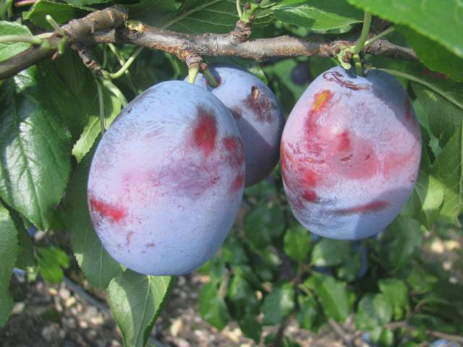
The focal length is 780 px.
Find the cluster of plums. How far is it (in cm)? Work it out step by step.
Pixel: (241, 146)
Edges: (87, 192), (417, 131)
Span in pixels = √((417 − 87)² + (192 − 131)²) = 336 px
Real span ≈ 9.4 cm
Depth = focal length × real span ÷ span in pixels = 780 × 9.4 ÷ 336 = 21.8 cm
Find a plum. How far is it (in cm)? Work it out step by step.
Pixel: (167, 179)
Edges: (144, 273), (190, 84)
Span in pixels = √((190 − 144)² + (273 − 84)²) = 195 px
Real span ≈ 5.2 cm
Depth = focal length × real span ÷ span in pixels = 780 × 5.2 ÷ 195 = 20.8 cm
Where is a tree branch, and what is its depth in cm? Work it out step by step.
Pixel: (244, 47)
Edges: (82, 38), (415, 56)
Span in pixels = √((415 − 82)² + (56 − 38)²) = 333 px
Real span ≈ 9.8 cm
Depth = focal length × real span ÷ span in pixels = 780 × 9.8 ÷ 333 = 23.0 cm
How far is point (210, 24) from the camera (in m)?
0.258
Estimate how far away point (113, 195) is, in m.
0.204
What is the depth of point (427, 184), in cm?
26.1
